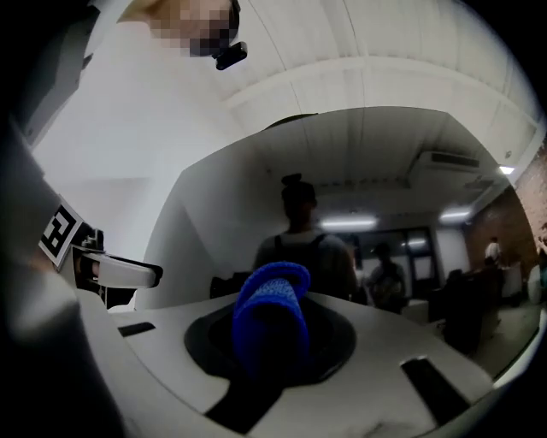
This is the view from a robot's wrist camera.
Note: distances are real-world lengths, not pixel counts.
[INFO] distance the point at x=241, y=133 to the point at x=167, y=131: 0.96m
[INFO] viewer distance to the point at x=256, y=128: 1.43m
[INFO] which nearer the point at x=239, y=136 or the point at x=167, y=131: the point at x=167, y=131
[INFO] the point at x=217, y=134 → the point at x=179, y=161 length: 0.52m
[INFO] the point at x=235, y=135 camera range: 1.25m
